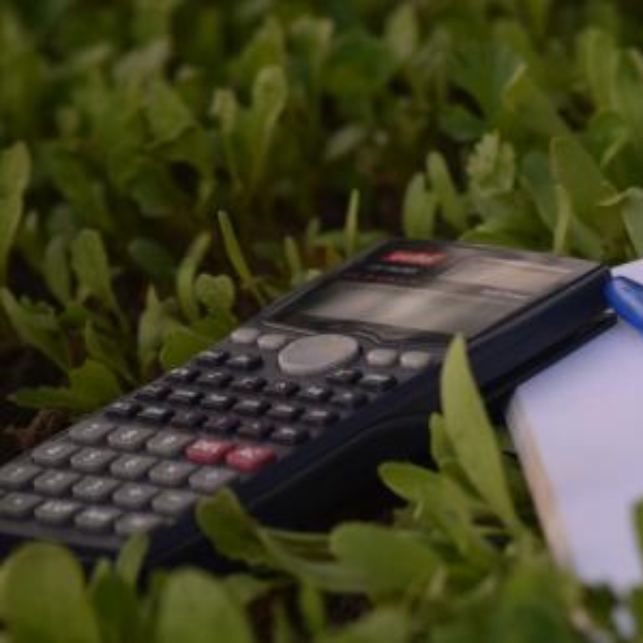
**The calculator button located at [316, 354] length (inches)?**
1.0 inches

**length the green leaf located at [474, 436] please
Use inches.**
2.1 inches

**How much distance separates the camera from the calculator button located at [316, 354] (inches)?**
35.7 inches

**Checking: how far is the calculator display screen from my camera right now (inches)?**
36.9 inches

